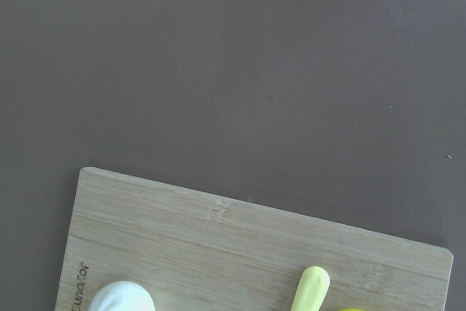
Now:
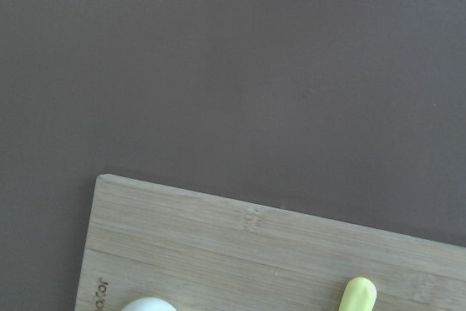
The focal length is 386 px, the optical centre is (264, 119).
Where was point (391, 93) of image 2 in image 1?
[350, 95]
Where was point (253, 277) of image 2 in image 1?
[219, 265]
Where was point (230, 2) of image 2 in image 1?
[205, 8]
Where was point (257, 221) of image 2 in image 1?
[224, 212]
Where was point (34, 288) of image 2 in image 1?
[23, 271]
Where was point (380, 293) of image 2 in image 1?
[334, 281]
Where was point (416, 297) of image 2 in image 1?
[366, 285]
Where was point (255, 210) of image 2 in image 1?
[222, 202]
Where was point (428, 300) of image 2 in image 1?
[377, 289]
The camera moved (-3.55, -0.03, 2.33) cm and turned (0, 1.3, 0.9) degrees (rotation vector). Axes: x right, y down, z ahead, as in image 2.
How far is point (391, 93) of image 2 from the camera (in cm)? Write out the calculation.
In image 1: (350, 95)
Lens distortion: small
With the camera's turn undone = (350, 95) rotated by (0, -1.3, -0.9) degrees = (340, 94)
Disparity in x = 340 - 391 = -51 px
Pixels from centre = 340 - 264 = 76 px
Depth = (focal length * move right - pixels from centre * move ahead) / disparity = (386 * (-3.55) - 76 * 2.33) / (-51) = (-1370.3 - 177.08) / (-51) = -1547.38 / (-51) = 30.3 cm
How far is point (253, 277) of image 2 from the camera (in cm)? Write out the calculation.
In image 1: (219, 265)
Lens distortion: small
With the camera's turn undone = (219, 265) rotated by (0, -1.3, -0.9) degrees = (212, 266)
Disparity in x = 212 - 253 = -41 px
Pixels from centre = 212 - 264 = -52 px
Depth = (focal length * move right - pixels from centre * move ahead) / disparity = (386 * (-3.55) - (-52) * 2.33) / (-41) = (-1370.3 - (-121.16)) / (-41) = -1249.14 / (-41) = 30.5 cm
